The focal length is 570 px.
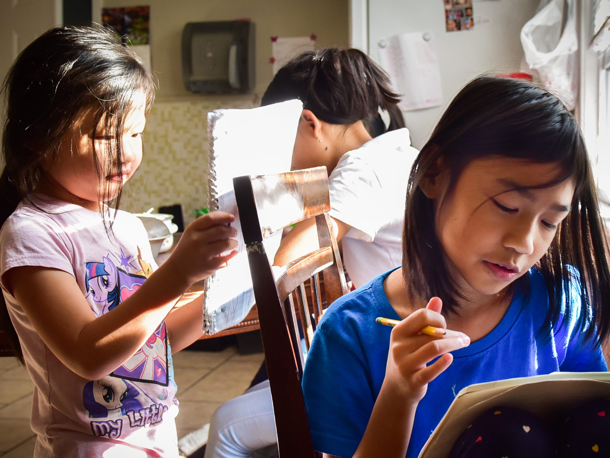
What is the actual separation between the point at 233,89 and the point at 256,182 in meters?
3.30

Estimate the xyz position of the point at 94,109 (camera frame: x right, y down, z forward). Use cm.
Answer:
(-32, -18, 87)

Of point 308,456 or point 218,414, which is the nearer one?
point 308,456

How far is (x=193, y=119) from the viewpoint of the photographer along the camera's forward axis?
403 cm

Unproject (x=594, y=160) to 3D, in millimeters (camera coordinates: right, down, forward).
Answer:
(1029, -243, 1961)

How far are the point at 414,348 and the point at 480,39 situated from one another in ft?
6.94

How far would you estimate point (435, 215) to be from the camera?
820mm

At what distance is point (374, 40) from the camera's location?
2462 millimetres

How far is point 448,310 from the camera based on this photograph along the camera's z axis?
2.70 feet

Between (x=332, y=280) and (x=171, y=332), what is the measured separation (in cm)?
31

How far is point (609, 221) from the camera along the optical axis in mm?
1455

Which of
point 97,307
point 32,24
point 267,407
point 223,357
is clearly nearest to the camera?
point 97,307

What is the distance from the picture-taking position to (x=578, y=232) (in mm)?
852

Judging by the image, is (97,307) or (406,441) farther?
(97,307)

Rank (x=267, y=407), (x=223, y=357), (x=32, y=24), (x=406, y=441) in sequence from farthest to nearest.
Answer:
(x=32, y=24)
(x=223, y=357)
(x=267, y=407)
(x=406, y=441)

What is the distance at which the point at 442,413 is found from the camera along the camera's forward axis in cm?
77

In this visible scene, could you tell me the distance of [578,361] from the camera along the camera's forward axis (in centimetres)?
84

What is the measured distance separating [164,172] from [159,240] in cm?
273

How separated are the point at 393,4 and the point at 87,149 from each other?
6.23 ft

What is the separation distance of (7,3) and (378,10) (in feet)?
8.89

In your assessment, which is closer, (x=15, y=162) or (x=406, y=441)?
(x=406, y=441)

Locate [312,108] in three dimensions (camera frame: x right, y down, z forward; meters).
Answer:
(0.02, -0.31, 1.44)

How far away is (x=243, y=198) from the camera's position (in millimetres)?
633
